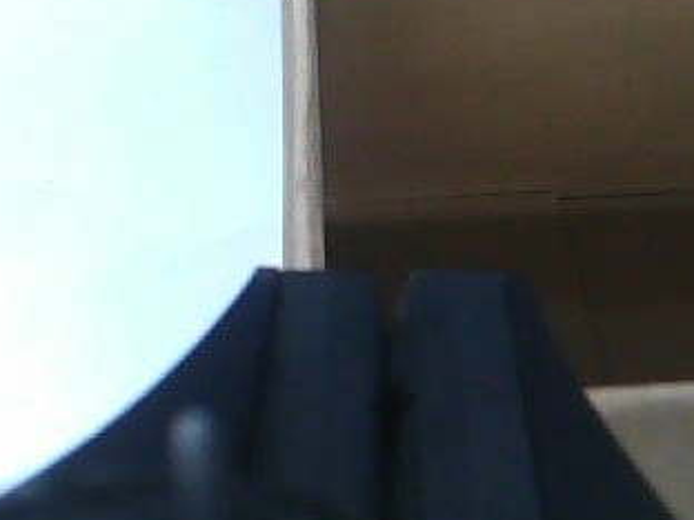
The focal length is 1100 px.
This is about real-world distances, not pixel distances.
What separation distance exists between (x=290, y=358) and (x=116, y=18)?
2.190 ft

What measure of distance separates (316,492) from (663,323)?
449mm

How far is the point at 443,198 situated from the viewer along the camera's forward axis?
20.99 inches

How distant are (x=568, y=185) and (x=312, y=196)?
0.315 metres

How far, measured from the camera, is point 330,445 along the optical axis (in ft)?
0.282

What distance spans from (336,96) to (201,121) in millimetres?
224

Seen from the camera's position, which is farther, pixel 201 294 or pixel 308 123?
pixel 201 294

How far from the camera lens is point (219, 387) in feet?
0.300

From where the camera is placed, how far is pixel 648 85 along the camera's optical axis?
0.469m

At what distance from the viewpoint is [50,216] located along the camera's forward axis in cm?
62.4

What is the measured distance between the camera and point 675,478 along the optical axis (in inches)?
8.44

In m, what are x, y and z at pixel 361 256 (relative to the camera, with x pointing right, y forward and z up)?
(0.007, 0.524, 0.002)

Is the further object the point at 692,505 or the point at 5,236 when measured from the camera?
the point at 5,236

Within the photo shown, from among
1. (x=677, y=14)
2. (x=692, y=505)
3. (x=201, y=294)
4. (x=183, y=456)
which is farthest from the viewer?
(x=201, y=294)

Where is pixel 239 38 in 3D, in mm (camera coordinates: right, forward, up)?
(-72, 719, 147)

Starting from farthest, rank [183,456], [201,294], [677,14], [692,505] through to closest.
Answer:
[201,294]
[677,14]
[692,505]
[183,456]

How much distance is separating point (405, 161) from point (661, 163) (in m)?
0.122

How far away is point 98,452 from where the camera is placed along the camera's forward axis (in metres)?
0.082

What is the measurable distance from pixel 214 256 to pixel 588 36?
260 millimetres

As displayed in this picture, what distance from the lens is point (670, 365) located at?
495 mm

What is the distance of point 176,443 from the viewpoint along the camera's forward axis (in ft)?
0.272

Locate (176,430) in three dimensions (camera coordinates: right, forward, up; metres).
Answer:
(-0.013, 0.085, -0.013)

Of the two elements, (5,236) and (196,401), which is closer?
(196,401)
